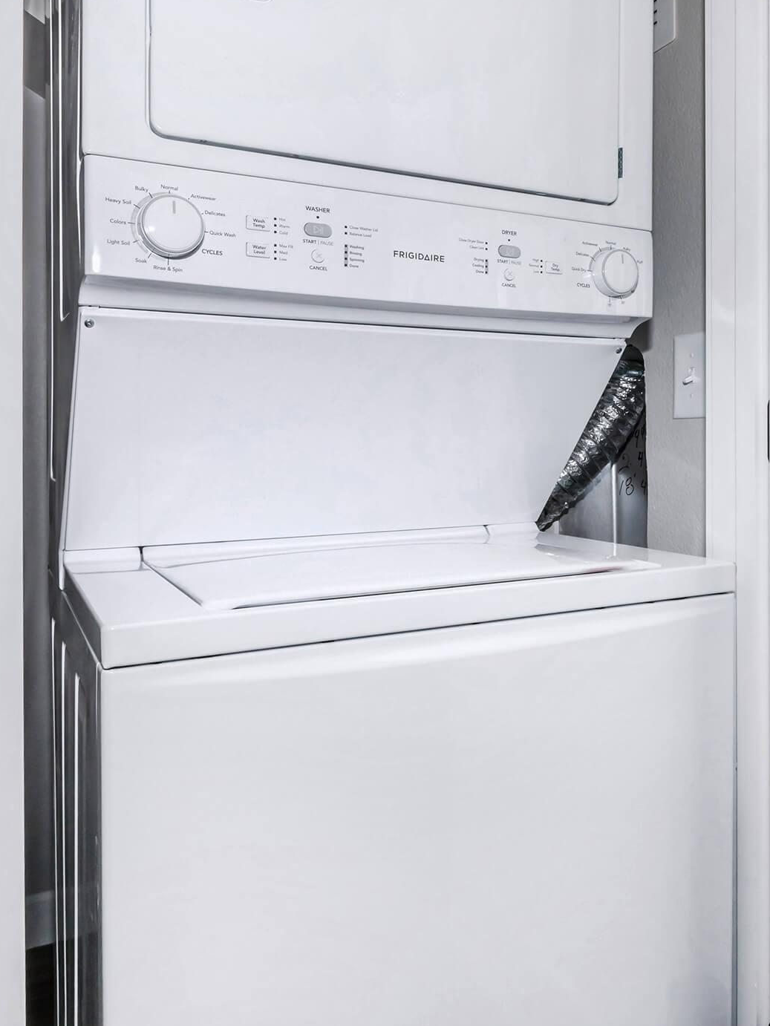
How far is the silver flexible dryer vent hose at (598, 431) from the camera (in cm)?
143.3
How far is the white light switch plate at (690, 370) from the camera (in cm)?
130.0
